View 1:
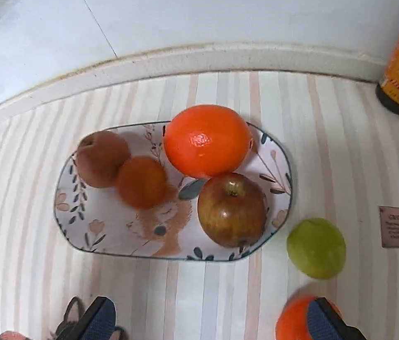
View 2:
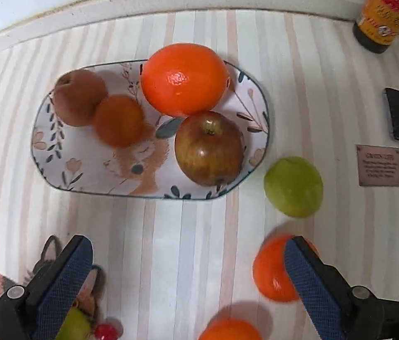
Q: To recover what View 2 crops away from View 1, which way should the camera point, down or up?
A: up
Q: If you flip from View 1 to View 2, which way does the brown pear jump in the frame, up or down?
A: up
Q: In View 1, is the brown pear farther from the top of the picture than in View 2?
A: yes
